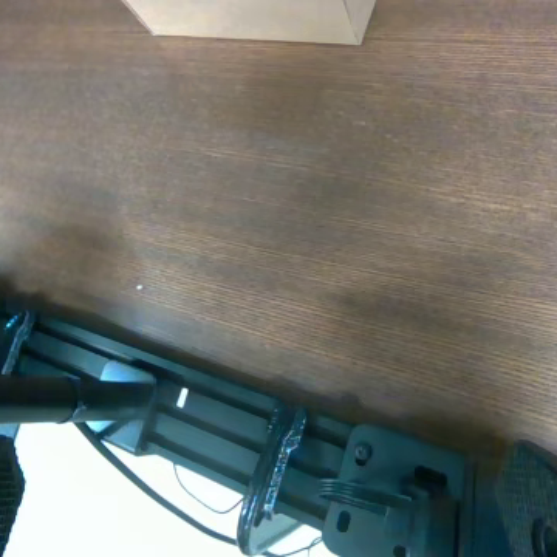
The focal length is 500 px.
(1) How far apart are the jaw tips and the box at (184, 23)?
A) 20.7 cm
B) 39.1 cm
Solution: B
